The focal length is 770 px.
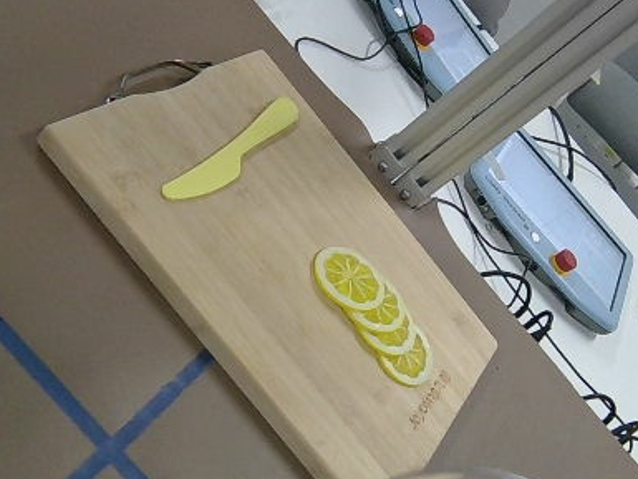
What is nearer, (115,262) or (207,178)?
(115,262)

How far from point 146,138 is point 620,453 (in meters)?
0.535

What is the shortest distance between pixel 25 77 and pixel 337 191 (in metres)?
0.242

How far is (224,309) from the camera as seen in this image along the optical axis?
49.4 cm

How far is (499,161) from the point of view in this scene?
104.4cm

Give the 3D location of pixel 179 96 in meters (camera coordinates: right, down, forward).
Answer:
(-0.100, -0.103, 0.566)

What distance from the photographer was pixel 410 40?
105.0cm

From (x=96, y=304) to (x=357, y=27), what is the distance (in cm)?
69.1

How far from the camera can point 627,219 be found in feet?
4.316

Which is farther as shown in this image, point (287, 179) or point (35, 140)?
point (287, 179)

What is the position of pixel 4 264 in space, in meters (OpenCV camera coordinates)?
(-0.172, 0.014, 0.437)

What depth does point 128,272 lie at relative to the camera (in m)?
0.485

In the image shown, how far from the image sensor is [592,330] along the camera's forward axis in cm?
102.4

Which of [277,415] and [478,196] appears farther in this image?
[478,196]

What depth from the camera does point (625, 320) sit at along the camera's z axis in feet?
3.644

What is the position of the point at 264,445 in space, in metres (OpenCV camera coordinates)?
(-0.034, 0.129, 0.481)

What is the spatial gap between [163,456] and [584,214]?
2.823 feet

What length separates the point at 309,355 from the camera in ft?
1.701

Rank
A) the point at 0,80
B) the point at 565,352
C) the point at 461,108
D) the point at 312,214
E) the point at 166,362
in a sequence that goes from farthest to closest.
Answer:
the point at 565,352, the point at 461,108, the point at 312,214, the point at 0,80, the point at 166,362

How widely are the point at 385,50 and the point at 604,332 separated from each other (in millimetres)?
488

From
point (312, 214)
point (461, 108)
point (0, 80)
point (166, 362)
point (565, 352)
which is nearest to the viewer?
point (166, 362)

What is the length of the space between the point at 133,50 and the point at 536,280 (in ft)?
2.047

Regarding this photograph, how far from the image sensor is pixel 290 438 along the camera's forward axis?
1.590 ft
